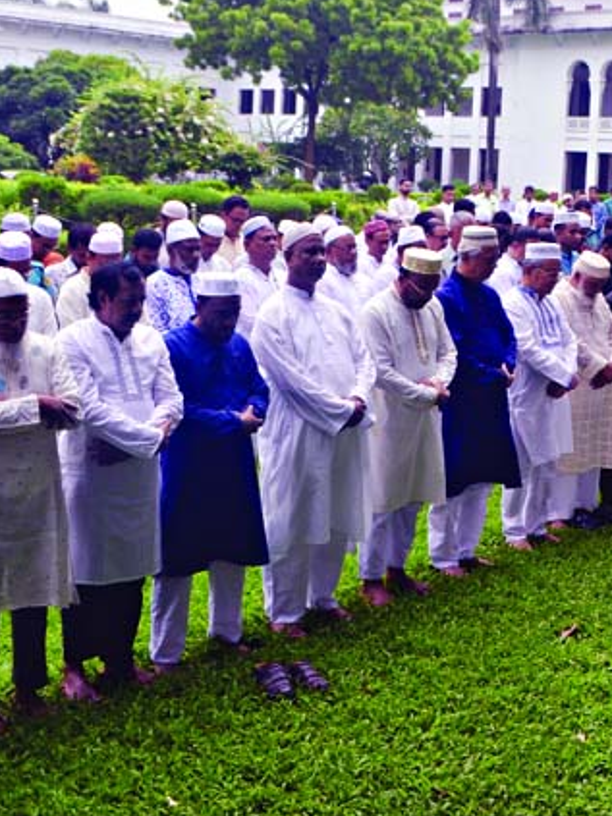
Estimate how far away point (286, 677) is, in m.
5.37
